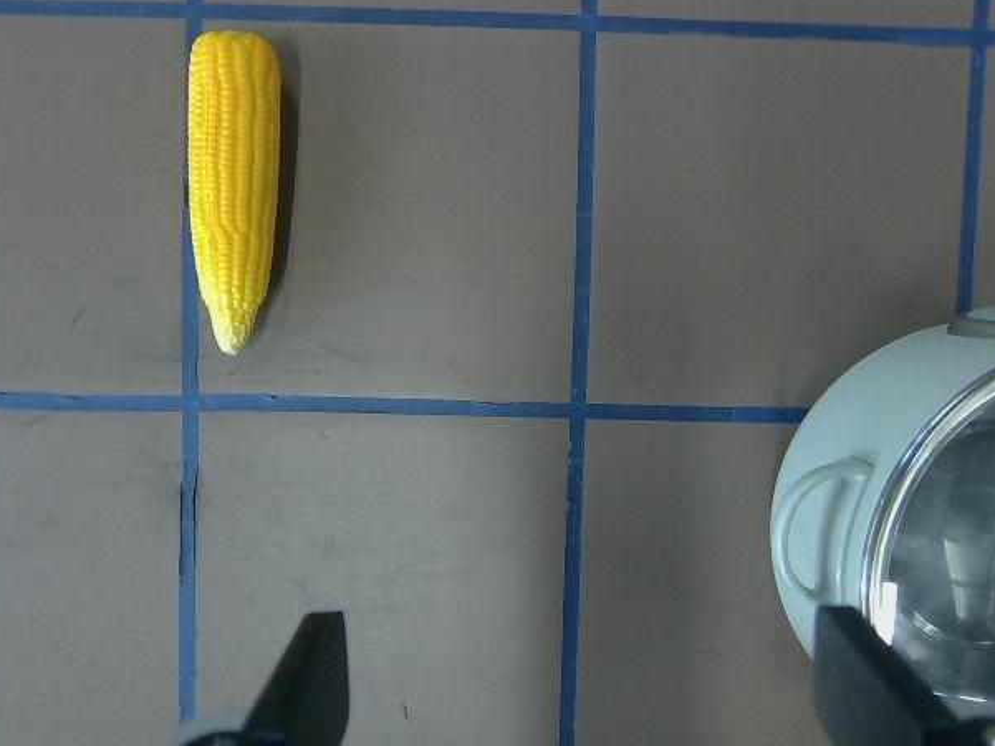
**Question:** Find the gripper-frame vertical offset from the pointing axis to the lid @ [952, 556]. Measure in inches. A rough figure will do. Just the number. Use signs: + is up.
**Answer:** -4

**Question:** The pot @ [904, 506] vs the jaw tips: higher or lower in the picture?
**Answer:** Higher

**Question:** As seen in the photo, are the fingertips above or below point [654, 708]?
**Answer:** Above

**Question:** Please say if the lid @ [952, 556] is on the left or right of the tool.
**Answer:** right

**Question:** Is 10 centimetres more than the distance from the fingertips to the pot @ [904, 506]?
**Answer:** No

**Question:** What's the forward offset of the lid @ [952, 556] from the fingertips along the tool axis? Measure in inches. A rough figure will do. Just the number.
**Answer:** 11

